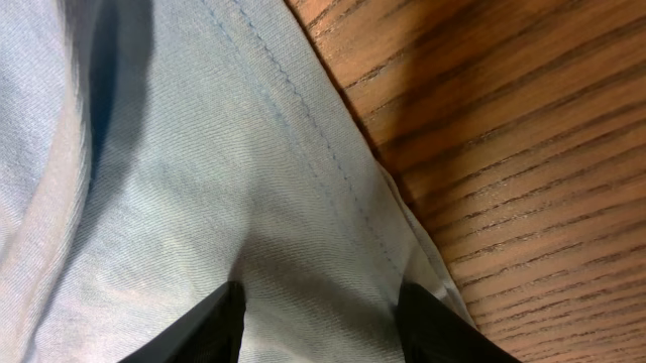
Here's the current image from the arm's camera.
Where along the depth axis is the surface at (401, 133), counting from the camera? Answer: 81 millimeters
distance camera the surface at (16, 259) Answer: 118 millimeters
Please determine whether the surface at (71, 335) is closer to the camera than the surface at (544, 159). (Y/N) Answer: N
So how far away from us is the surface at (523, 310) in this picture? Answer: 97 millimeters
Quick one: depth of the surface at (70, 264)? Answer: 114 millimeters
